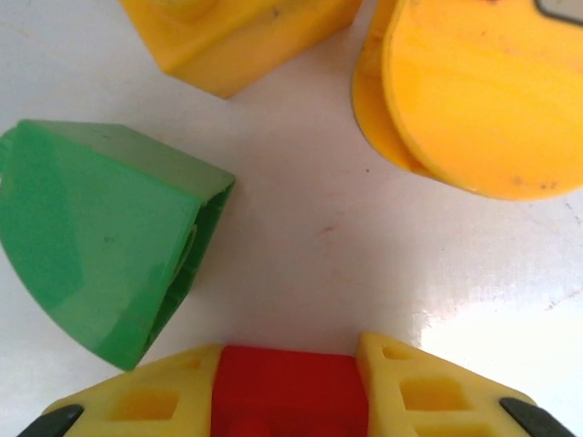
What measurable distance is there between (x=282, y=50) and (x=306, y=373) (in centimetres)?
6.2

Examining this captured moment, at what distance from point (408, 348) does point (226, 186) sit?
0.052m

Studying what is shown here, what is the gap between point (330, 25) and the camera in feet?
0.223

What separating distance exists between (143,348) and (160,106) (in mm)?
50

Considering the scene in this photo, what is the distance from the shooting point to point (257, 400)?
6.5 cm

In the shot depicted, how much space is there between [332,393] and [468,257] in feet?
0.146

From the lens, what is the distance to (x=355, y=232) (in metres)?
0.088

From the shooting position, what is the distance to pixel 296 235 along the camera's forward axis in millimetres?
89

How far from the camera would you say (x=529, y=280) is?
0.090 m

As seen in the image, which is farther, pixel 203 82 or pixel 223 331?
pixel 223 331

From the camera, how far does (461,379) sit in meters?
0.070

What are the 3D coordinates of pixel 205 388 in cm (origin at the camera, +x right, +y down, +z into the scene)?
(-1.5, 3.0, 6.9)

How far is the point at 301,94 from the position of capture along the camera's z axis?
0.082 m

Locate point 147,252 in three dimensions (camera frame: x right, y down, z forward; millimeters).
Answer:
(-21, 5, 57)

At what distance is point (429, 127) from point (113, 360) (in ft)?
0.192

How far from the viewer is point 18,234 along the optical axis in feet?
0.186

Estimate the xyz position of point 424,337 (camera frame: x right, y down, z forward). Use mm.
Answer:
(32, 28, 93)

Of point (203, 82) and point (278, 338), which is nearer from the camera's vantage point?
point (203, 82)

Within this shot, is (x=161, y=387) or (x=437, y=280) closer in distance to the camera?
(x=161, y=387)

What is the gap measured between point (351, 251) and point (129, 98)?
5.9cm

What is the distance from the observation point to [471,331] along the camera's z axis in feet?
0.304
